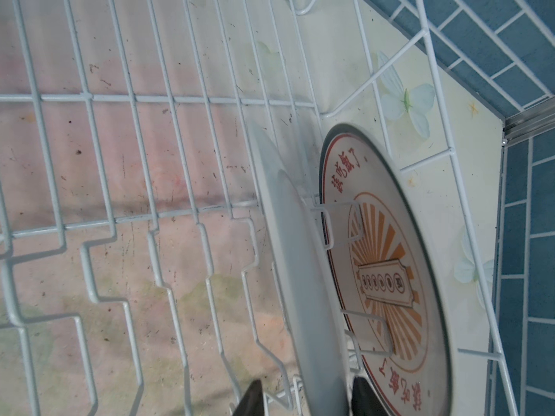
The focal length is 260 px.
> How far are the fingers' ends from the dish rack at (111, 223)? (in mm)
About 182 mm straight-line.
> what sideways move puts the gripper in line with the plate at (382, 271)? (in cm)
It comes to 4.9 cm right.
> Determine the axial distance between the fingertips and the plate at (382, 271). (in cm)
Around 7.2 cm to go.
